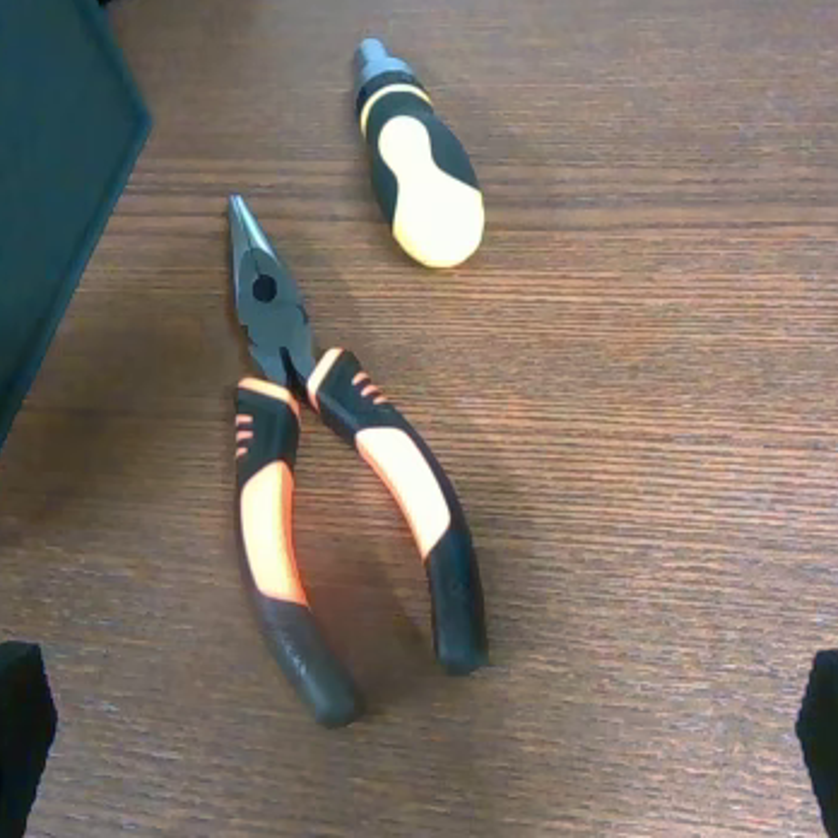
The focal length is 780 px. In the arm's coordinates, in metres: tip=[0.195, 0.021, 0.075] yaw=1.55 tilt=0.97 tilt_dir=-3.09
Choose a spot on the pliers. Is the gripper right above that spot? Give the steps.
Pliers: pixel (304, 376)
Spot straight below the gripper: (466, 769)
Error right in the image ≈ -0.041 m
Error up in the image ≈ 0.095 m
Image right, in the arm's axes = (cos(yaw), sin(yaw)) = (cos(1.55), sin(1.55)) = (0.021, 1.000)
Image up, in the arm's axes = (-sin(yaw), cos(yaw)) = (-1.000, 0.021)
Move = error right × image right + error up × image up = -0.041 × (0.021, 1.000) + 0.095 × (-1.000, 0.021) = (-0.096, -0.039) m
Target = tip + move = (0.195, 0.021) + (-0.096, -0.039) = (0.099, -0.018) m
Distance to move = √((-0.096)² + (-0.039)²) = 0.104 m
Lined up (within 0.02 m)? 0.104 ≥ 0.02, so no
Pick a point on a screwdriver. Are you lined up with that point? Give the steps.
Screwdriver: pixel (422, 172)
Spot straight below the gripper: (466, 769)
Error right in the image ≈ -0.008 m
Error up in the image ≈ 0.151 m
Image right, in the arm's axes = (cos(yaw), sin(yaw)) = (cos(1.55), sin(1.55)) = (0.021, 1.000)
Image up, in the arm's axes = (-sin(yaw), cos(yaw)) = (-1.000, 0.021)
Move = error right × image right + error up × image up = -0.008 × (0.021, 1.000) + 0.151 × (-1.000, 0.021) = (-0.151, -0.005) m
Target = tip + move = (0.195, 0.021) + (-0.151, -0.005) = (0.044, 0.016) m
Distance to move = √((-0.151)² + (-0.005)²) = 0.151 m
Lined up (within 0.02 m)? 0.151 ≥ 0.02, so no
